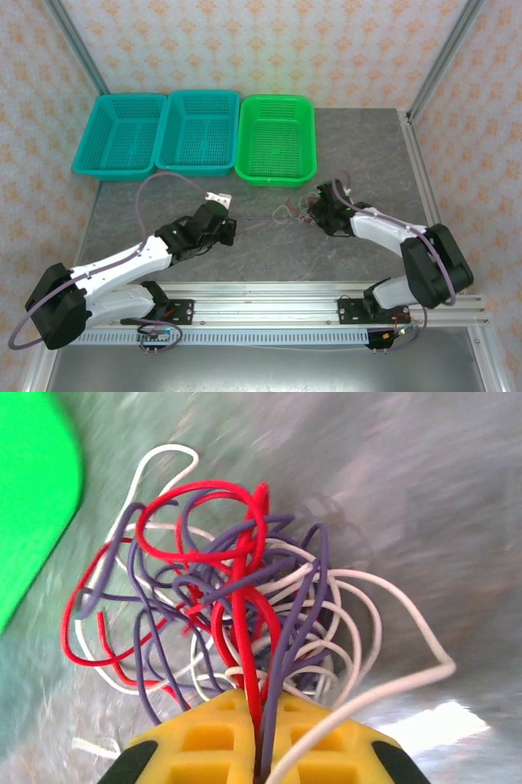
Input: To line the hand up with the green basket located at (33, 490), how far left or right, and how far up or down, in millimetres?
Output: left by 90; up by 52
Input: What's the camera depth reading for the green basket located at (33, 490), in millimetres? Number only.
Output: 122
